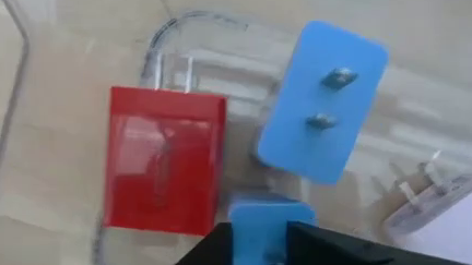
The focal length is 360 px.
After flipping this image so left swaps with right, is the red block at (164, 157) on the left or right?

Right.

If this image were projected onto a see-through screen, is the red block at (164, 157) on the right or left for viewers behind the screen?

Right.

